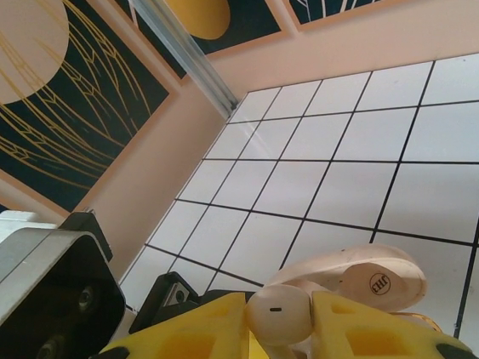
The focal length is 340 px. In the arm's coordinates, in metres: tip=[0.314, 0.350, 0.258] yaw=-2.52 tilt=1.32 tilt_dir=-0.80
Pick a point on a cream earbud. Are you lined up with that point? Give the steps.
Cream earbud: at (278, 310)
Spot straight below the gripper: (279, 313)
Gap right in the picture ≈ 0.002 m
Gap up in the picture ≈ -0.002 m
Picture right, in the arm's axes = (cos(yaw), sin(yaw)) = (cos(-2.52), sin(-2.52)) = (-0.813, -0.582)
Picture up, in the arm's axes = (-sin(yaw), cos(yaw)) = (0.582, -0.813)
Move = gap right · picture right + gap up · picture up = 0.002 · (-0.813, -0.582) + (-0.002) · (0.582, -0.813) = (-0.003, 0.000) m
New position = tip + move = (0.314, 0.350) + (-0.003, 0.000) = (0.311, 0.350) m
Distance to move = √((-0.003)² + 0.000²) = 0.003 m
Lined up (within 0.02 m)? 0.003 < 0.02, so yes
